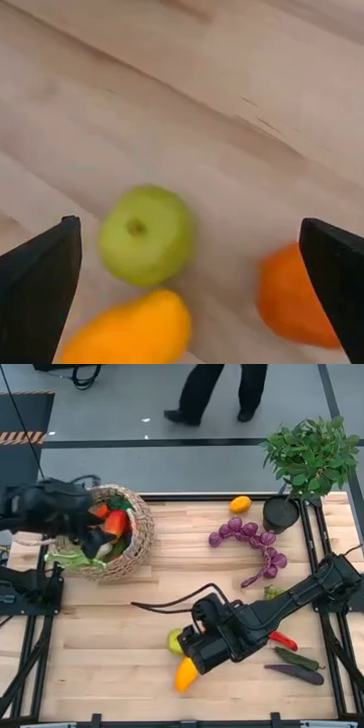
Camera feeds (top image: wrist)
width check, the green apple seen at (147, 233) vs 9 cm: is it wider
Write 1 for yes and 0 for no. 0
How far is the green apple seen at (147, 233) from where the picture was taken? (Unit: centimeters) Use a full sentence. Looking through the camera, the green apple seen at (147, 233) is about 24.7 cm away.
